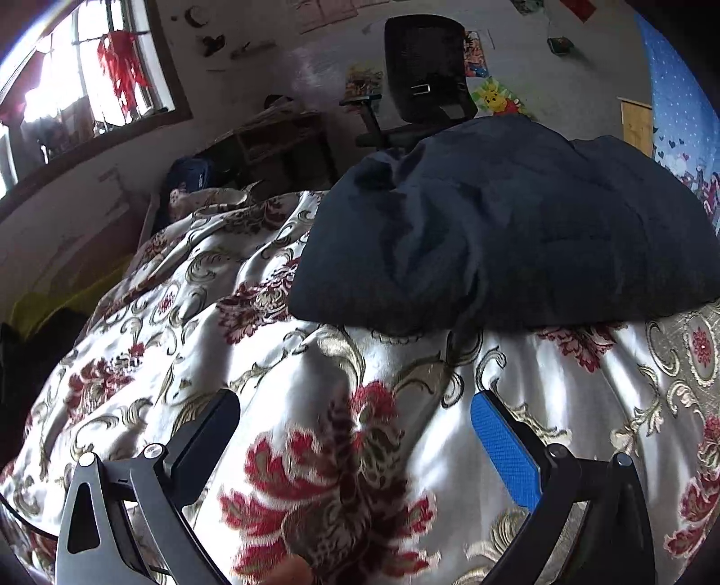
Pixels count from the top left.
What's the camera depth reading for the surface at (221, 402)? A rough figure will do.
The camera sees the surface at (221, 402) at a depth of 9 cm.

Which is farther out, the surface at (434, 195) or the surface at (510, 207)?
Checking the surface at (434, 195) against the surface at (510, 207), the farther from the camera turns out to be the surface at (434, 195).

Is the surface at (452, 357) nearer the camera than the surface at (452, 438), or is it the reverse?
Of the surface at (452, 357) and the surface at (452, 438), nearest the camera position is the surface at (452, 438).

Between the surface at (452, 357) and the surface at (510, 207), what's the distance? A rough figure will do.
Going straight from the surface at (452, 357) to the surface at (510, 207) covers 14 cm.

Depth to the surface at (557, 190), please. A rough figure will do.
Along the camera's viewing axis, the surface at (557, 190) is 16 cm out.

Please give distance of the surface at (474, 268) from the surface at (434, 195). A rough figure will do.
Measured in 3D, the distance from the surface at (474, 268) to the surface at (434, 195) is 8 cm.

What is the distance between the camera and the surface at (474, 268)? A rough figure will do.
The surface at (474, 268) is at a depth of 17 cm.

